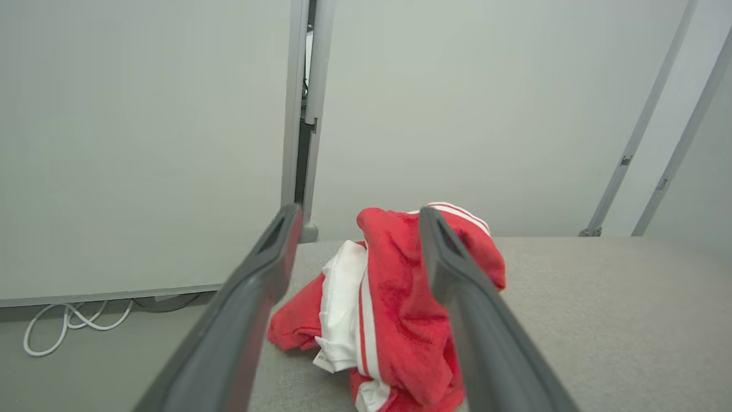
Q1. Can you tell me whether the clothing near (x=402, y=312) or the surface at (x=155, y=309) is closer to the camera?
1: the clothing near (x=402, y=312)
2: the surface at (x=155, y=309)
A1. 1

Q2. Which one is less deep in the scene, the surface at (x=588, y=269) or the surface at (x=430, y=356)?
1: the surface at (x=588, y=269)
2: the surface at (x=430, y=356)
A2. 2

Q3. depth from camera for the surface at (x=166, y=68)
1: 20 inches
2: 31 inches
A3. 1

Q4. How far off is the surface at (x=393, y=169) from the surface at (x=430, y=356)?
1: 23 inches
2: 35 inches
A4. 1

Q5. If I'm looking through this camera, how far away is the surface at (x=393, y=169)?
1: 30 inches
2: 55 inches
3: 102 inches
A5. 1

Q6. Checking: how far is the surface at (x=131, y=175) from my camera right now?
1: 23 inches
2: 11 inches
A6. 1

Q7. Tell me if the surface at (x=239, y=349) is nearer to the camera than 1.3 inches.
1: Yes
2: No
A7. 2

